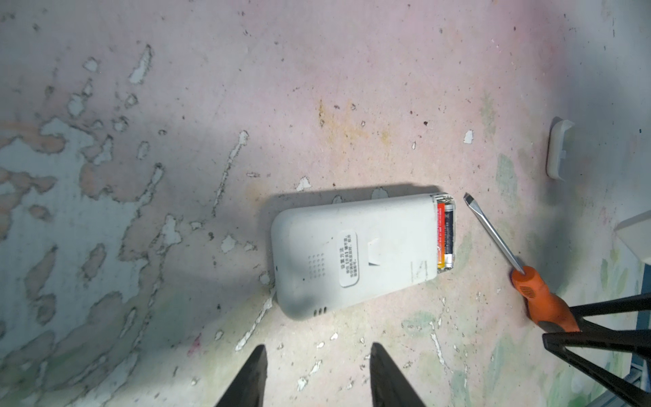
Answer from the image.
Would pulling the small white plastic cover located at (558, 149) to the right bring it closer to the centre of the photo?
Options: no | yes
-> no
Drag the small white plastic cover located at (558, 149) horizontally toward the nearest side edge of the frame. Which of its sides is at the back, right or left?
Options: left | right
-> left
